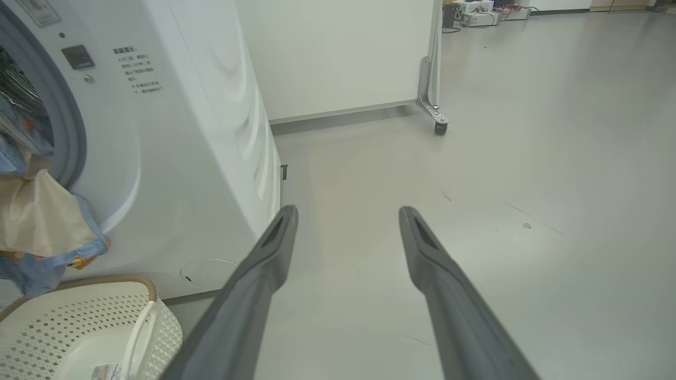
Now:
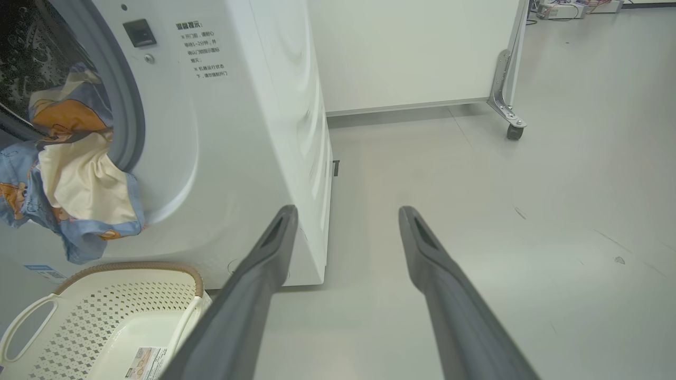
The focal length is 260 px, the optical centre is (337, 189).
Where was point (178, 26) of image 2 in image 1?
[115, 51]
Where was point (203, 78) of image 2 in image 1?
[140, 94]
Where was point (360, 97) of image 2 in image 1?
[303, 104]
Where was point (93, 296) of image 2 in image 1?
[39, 321]
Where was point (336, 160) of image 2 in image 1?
[284, 165]
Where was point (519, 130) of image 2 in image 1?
[444, 125]
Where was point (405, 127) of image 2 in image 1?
[347, 130]
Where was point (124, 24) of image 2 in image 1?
[63, 50]
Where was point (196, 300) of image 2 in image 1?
[150, 305]
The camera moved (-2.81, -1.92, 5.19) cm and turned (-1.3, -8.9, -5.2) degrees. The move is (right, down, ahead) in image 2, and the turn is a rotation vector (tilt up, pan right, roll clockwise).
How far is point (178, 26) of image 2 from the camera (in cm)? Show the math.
Same point in image 1: (115, 51)
Lens distortion: too large to triangulate
Depth by eye ≈ 20.5 cm
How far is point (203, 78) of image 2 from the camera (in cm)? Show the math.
Same point in image 1: (140, 94)
Lens distortion: small
Corrected for the turn = (140, 94) rotated by (1.3, 8.9, 5.2) degrees = (204, 82)
Shift in y = 82 - 78 = 4 px, too small to triangulate
Depth by eye ≈ 23.4 cm
